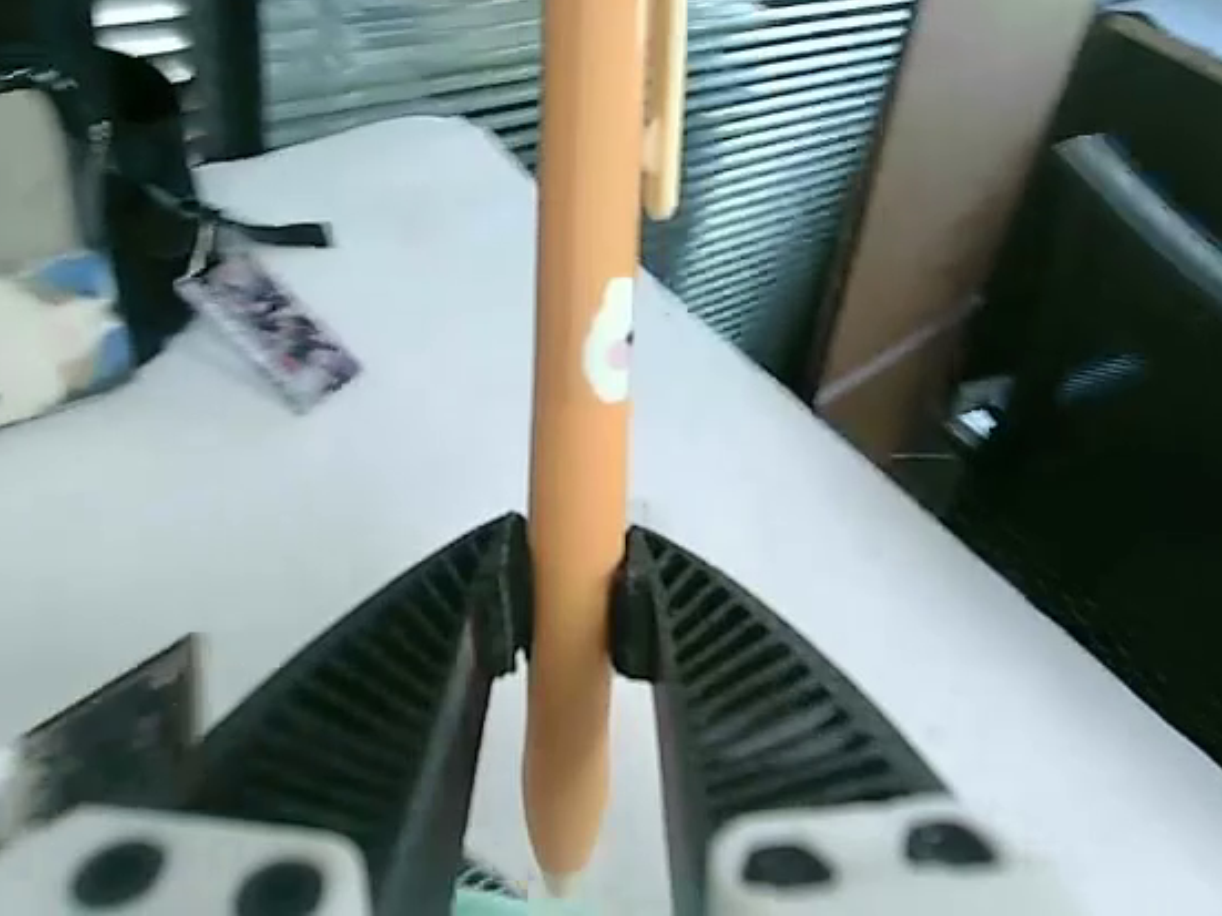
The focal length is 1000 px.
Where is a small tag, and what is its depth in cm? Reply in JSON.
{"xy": [269, 327], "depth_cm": 55.7}
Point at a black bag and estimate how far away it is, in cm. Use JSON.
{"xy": [45, 96], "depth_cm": 41.6}
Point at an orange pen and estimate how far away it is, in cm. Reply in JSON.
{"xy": [588, 296], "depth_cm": 12.1}
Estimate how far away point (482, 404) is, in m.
0.579
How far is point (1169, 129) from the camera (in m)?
1.375
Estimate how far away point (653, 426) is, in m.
0.591
